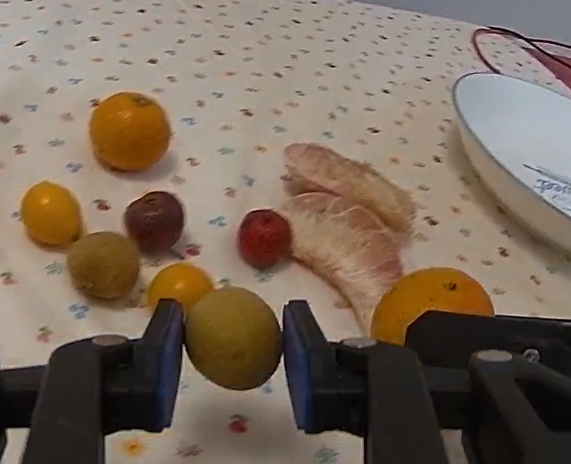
How much further away from here is the spot at pixel (304, 441) than the spot at pixel (64, 367)? 11.6 cm behind.
Give me the depth of the spot at pixel (558, 140). Close to 45.4 cm.
Tell me: the spot at pixel (159, 9) or the spot at pixel (76, 184), which is nearer the camera? The spot at pixel (76, 184) is in front.
Of the spot at pixel (490, 213) and the spot at pixel (61, 366), which sits deeper in the scene? The spot at pixel (490, 213) lies farther out.
How far is the spot at pixel (76, 184) located from the spot at pixel (490, 213)? Around 23.9 cm.
